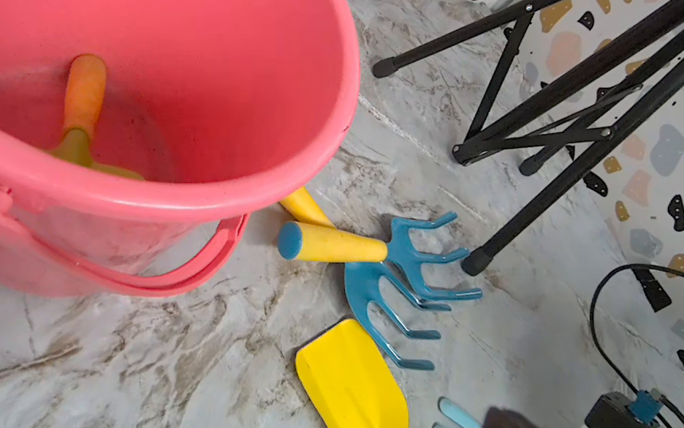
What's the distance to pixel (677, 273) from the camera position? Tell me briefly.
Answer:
The picture puts pixel (677, 273) at a depth of 74.3 cm.
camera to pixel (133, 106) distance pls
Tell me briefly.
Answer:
Along the camera's viewing axis, pixel (133, 106) is 33.6 cm out.
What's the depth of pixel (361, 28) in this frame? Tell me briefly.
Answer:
Pixel (361, 28) lies at roughly 57.2 cm from the camera.
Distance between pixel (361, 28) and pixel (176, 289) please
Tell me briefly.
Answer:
The distance from pixel (361, 28) to pixel (176, 289) is 44.8 cm.
